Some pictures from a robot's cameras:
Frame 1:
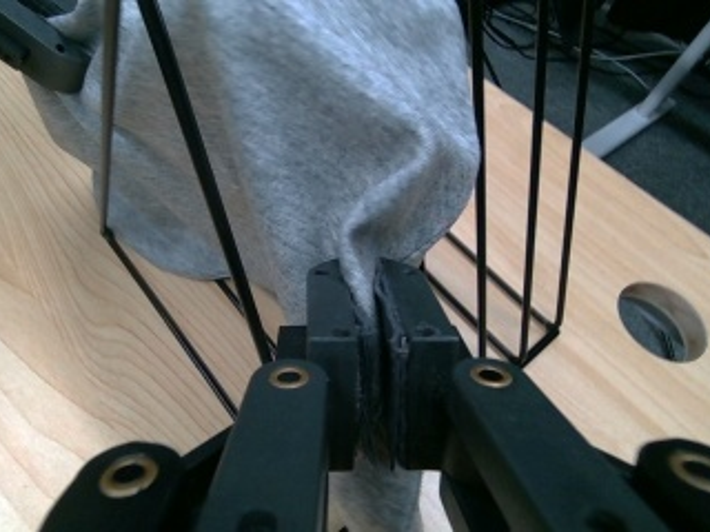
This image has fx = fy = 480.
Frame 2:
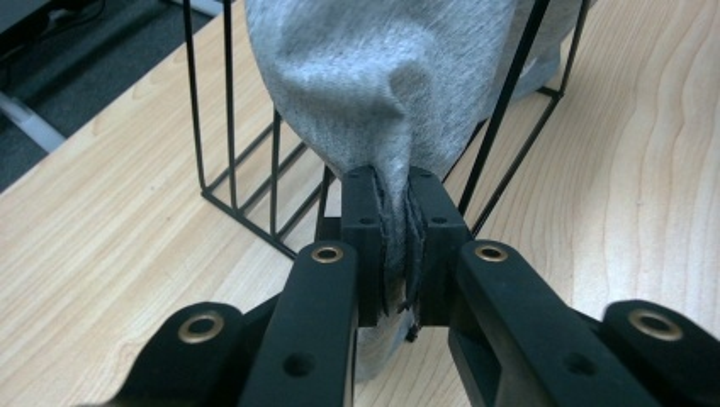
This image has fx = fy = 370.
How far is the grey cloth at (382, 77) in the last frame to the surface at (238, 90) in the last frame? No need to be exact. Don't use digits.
Two hundred seven millimetres

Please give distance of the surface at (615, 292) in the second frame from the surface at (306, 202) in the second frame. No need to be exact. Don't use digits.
One hundred seventy-five millimetres

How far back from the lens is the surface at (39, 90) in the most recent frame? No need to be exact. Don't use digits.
One thousand three hundred twenty-six millimetres

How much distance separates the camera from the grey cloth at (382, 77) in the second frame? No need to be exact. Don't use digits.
One hundred twenty millimetres

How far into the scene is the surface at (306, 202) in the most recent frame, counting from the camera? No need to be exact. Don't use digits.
Two hundred twenty-nine millimetres

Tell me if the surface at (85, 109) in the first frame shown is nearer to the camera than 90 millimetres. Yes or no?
No

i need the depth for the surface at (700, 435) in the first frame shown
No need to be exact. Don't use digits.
Two hundred fifty millimetres

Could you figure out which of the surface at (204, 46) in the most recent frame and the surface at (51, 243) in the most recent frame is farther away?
The surface at (204, 46) in the most recent frame

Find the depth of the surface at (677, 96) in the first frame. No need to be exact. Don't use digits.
One thousand five hundred fifty-five millimetres

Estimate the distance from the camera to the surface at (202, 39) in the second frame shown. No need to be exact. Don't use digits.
Three hundred twenty-eight millimetres

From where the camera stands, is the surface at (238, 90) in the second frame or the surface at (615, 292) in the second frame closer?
The surface at (615, 292) in the second frame

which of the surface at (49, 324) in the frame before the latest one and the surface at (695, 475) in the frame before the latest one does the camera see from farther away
The surface at (49, 324) in the frame before the latest one

